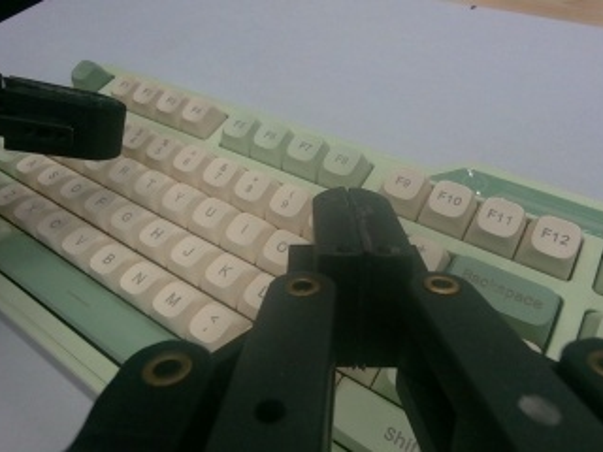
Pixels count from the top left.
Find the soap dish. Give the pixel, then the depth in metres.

No soap dish in this image.

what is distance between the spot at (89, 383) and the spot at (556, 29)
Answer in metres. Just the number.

0.339

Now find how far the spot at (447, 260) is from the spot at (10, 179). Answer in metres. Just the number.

0.210

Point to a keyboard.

(202, 217)

